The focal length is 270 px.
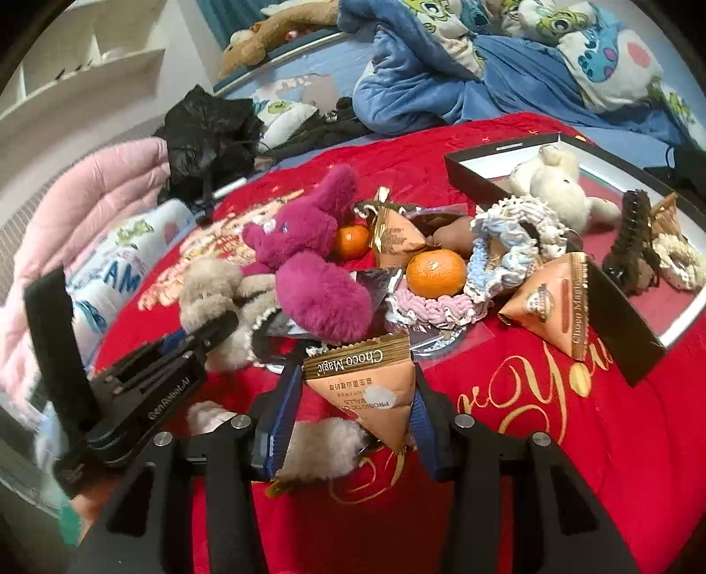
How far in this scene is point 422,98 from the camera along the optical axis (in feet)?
1.886

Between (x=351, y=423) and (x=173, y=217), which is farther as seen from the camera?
(x=173, y=217)

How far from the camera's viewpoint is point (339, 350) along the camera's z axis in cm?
10.8

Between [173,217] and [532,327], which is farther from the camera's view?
[173,217]

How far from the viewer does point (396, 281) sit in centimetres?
17.9

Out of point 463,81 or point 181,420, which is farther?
point 463,81

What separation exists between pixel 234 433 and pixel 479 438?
0.244 ft

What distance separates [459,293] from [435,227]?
0.246 ft

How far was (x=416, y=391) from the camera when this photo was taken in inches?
3.84

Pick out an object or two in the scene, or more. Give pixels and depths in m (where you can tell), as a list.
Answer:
- white plush (552, 186): 0.144 m
- black box (618, 327)
- tan Choco Magic packet (362, 375): 0.100 m

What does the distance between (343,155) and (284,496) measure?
635 millimetres

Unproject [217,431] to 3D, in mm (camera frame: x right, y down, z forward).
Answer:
(-42, 41, 71)

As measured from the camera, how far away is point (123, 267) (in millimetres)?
452

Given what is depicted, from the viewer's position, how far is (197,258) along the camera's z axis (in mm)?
417

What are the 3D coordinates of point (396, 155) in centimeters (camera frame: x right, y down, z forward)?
(8.6, -27.7, 46.5)

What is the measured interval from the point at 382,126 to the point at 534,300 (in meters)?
0.690

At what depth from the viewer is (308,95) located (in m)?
1.003

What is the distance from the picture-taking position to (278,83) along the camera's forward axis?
38.07 inches
